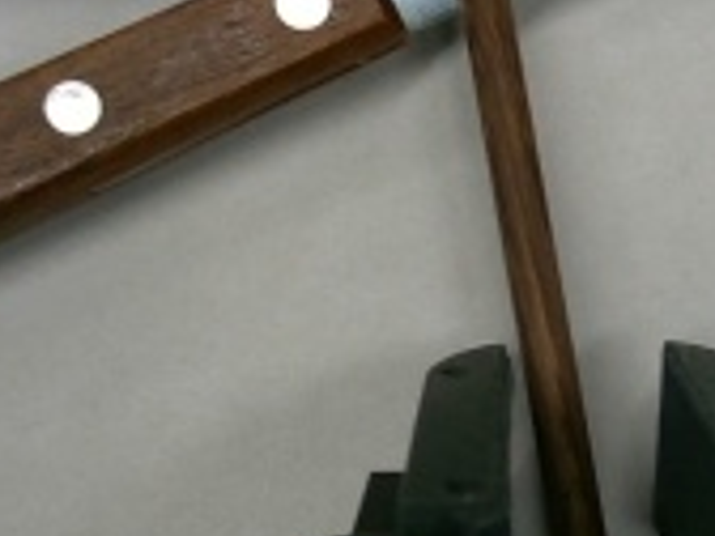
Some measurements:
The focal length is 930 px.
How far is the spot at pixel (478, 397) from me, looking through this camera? 8.4 cm from the camera.
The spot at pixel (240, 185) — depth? Close to 11.7 cm.
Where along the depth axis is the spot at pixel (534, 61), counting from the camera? Maybe 11.7 cm.
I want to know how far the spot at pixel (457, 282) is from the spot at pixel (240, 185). 2.9 cm or so.
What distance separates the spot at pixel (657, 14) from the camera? Approximately 11.7 cm.
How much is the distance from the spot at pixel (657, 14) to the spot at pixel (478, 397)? 6.2 cm or so.
